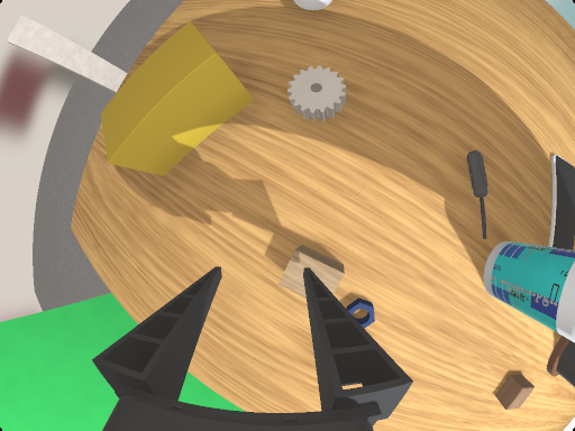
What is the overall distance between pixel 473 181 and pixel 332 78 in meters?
0.173

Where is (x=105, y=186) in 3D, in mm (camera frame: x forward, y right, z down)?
(289, -313, -49)

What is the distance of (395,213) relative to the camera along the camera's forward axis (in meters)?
0.193

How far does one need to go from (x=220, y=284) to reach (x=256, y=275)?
4.6 cm

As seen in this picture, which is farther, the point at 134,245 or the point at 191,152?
the point at 134,245

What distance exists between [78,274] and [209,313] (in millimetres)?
2723

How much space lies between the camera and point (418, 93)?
0.608 ft

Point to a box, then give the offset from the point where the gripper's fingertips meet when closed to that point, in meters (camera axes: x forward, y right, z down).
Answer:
(171, 104), offset (0.004, -0.085, -0.141)

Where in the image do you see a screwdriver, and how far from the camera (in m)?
(478, 182), 0.158 m

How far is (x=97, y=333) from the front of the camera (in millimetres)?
379

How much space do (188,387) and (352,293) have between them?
544mm

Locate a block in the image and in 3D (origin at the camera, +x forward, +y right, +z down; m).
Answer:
(317,266), at (0.173, 0.024, 0.041)

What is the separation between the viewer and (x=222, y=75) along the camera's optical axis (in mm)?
167

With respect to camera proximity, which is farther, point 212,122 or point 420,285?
point 212,122

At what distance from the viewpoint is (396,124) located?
19.2cm

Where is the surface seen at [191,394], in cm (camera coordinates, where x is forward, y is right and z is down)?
(40.5, -24.8, 46.3)

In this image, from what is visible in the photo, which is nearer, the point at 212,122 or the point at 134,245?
the point at 212,122

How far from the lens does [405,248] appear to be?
19.0cm

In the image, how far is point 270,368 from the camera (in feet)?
0.717

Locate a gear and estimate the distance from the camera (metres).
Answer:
[317, 100], 0.190 metres

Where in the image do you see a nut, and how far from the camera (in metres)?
[366,305], 0.184 metres

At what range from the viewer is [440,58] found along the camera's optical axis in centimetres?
17.6
